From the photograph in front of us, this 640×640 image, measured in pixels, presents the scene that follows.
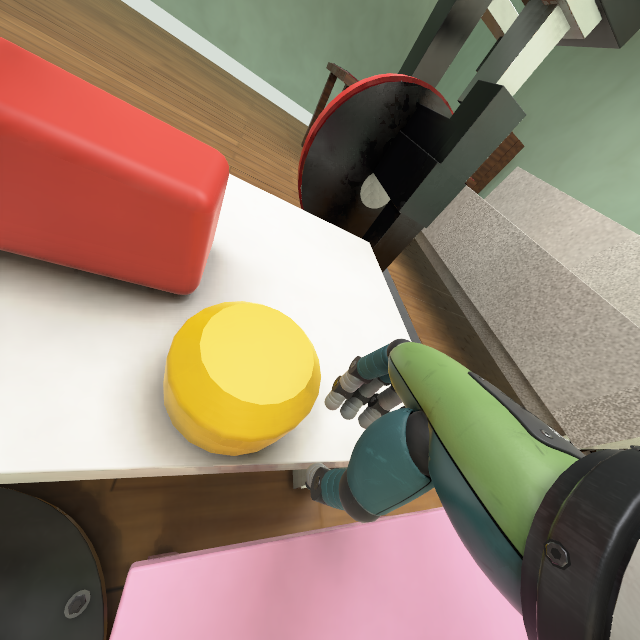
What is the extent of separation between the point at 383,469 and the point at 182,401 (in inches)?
5.66

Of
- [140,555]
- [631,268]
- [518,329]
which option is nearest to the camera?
[140,555]

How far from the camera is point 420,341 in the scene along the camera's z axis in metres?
1.317

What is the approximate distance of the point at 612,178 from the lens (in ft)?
6.009

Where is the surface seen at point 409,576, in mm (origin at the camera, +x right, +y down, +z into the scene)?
(69, 198, 181)

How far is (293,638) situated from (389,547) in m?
0.088

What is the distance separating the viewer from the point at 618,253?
1.426m

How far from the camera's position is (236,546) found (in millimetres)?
153

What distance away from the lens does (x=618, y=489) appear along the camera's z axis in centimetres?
4.3

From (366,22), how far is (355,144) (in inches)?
209.83

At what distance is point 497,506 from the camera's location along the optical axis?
5.6 cm

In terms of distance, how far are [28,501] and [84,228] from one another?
1.525 feet

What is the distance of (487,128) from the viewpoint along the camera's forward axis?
1.769 ft

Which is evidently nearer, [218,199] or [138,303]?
[218,199]

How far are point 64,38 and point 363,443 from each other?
270.5 cm

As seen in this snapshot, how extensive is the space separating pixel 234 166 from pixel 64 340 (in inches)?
67.02

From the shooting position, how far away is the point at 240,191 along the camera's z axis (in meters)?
0.494

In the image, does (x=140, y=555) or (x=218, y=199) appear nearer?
(x=218, y=199)

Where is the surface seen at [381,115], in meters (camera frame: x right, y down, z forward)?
(0.194, -0.644, 0.736)

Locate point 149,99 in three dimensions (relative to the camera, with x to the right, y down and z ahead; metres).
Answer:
(-1.089, -1.408, 1.494)

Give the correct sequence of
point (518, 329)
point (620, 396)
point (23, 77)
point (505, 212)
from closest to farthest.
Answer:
1. point (23, 77)
2. point (620, 396)
3. point (518, 329)
4. point (505, 212)

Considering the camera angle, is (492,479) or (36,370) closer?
(492,479)

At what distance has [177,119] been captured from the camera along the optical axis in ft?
4.987
